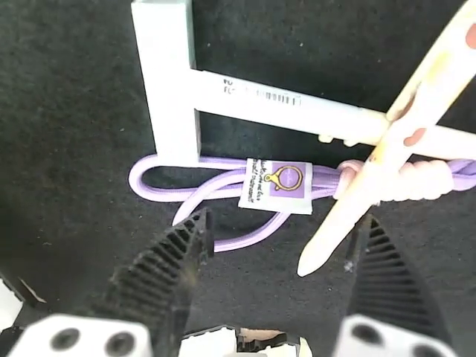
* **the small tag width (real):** 30 mm.
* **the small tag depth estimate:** 147 mm.
